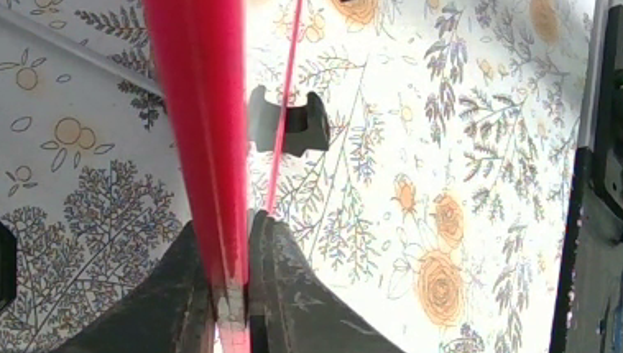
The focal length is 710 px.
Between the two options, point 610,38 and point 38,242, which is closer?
point 38,242

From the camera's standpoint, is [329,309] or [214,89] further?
[329,309]

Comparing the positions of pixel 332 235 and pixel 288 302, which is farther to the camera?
pixel 332 235

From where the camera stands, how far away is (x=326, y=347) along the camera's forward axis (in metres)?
0.082

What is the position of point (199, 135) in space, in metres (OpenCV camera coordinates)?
(-0.011, -0.004, 0.067)

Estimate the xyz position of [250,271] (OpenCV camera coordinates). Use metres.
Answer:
(-0.009, 0.014, 0.108)

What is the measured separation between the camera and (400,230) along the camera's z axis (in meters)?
0.378

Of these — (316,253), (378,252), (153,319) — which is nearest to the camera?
(153,319)

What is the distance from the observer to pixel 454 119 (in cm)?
43.5

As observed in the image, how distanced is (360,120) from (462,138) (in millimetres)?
92

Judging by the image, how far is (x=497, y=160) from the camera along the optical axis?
458mm

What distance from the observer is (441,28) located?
44.6 cm

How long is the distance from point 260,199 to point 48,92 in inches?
4.03

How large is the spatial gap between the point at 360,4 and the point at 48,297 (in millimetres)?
239

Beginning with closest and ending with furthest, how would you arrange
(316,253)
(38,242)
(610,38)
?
1. (38,242)
2. (316,253)
3. (610,38)

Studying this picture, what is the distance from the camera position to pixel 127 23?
281mm

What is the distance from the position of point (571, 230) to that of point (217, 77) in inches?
19.25

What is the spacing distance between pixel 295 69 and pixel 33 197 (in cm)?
15.0

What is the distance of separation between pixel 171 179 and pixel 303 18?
0.122 meters

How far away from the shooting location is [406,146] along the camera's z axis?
39.6 cm

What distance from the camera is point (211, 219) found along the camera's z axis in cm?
8.3

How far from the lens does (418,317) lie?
37.4cm

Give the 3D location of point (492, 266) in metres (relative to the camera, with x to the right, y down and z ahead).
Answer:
(0.106, 0.053, 0.431)
